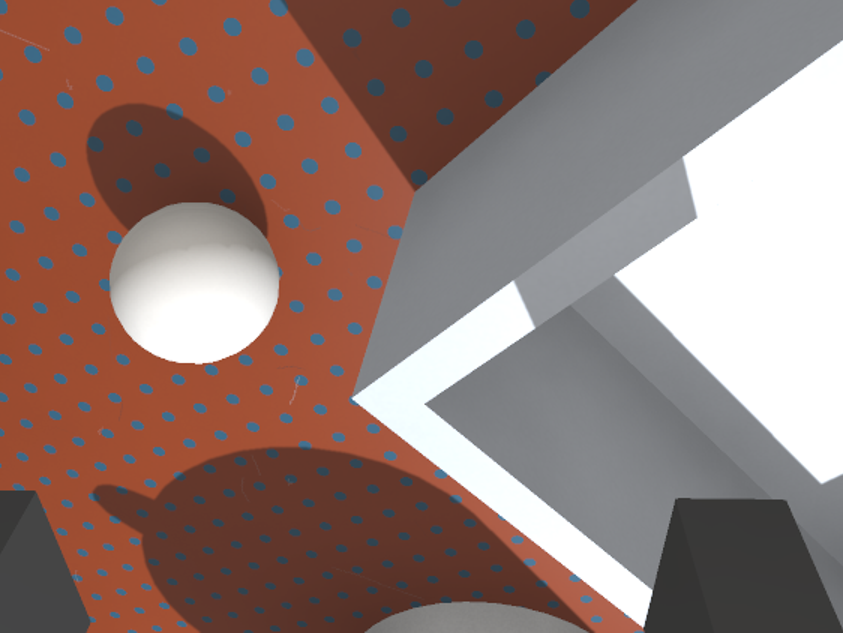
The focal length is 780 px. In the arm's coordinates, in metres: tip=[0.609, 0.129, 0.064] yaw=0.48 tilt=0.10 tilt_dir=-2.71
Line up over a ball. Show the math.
Ball: at (194, 282)
Going straight down, the gripper lands at: (441, 221)
Offset right in the image ≈ -0.039 m
Offset up in the image ≈ 0.000 m
Image right, in the arm's axes = (cos(yaw), sin(yaw)) = (cos(0.48), sin(0.48)) = (0.887, 0.462)
Image up, in the arm's axes = (-sin(yaw), cos(yaw)) = (-0.462, 0.887)
Move = offset right × image right + offset up × image up = -0.039 × (0.887, 0.462) + 0.000 × (-0.462, 0.887) = (-0.035, -0.018) m
Goal = tip + move = (0.609, 0.129) + (-0.035, -0.018) = (0.574, 0.111) m
Length of the move = √((-0.035)² + (-0.018)²) = 0.039 m
Lined up already (within 0.02 m)? 0.039 ≥ 0.02, so no
